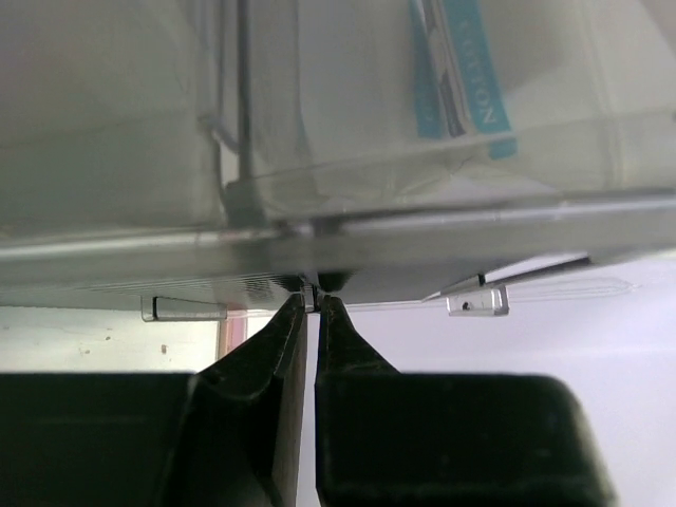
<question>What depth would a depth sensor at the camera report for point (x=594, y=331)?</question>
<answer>658 mm</answer>
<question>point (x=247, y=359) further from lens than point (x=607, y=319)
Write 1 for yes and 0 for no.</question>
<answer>0</answer>
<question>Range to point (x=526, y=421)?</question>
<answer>32 mm</answer>
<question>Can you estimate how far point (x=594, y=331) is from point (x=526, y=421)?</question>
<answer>754 mm</answer>
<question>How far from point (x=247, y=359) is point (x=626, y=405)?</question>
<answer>743 mm</answer>
